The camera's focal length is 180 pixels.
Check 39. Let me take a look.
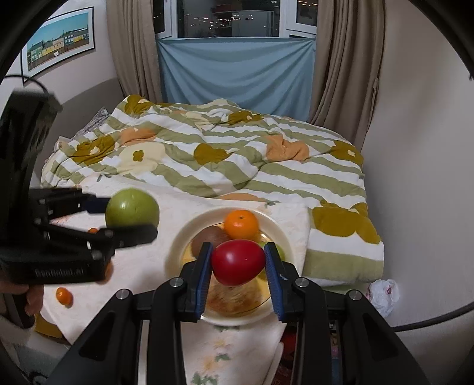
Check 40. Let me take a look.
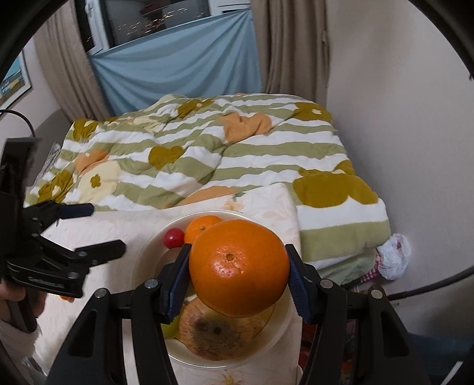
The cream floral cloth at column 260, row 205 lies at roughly 27.2 cm from the camera.
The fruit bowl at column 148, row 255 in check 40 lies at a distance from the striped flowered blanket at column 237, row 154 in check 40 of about 52.4 cm.
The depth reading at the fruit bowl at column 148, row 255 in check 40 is 21.6 cm.
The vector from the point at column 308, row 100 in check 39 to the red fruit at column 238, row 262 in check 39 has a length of 147.5 cm.
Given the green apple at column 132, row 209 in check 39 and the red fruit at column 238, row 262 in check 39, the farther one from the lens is the green apple.
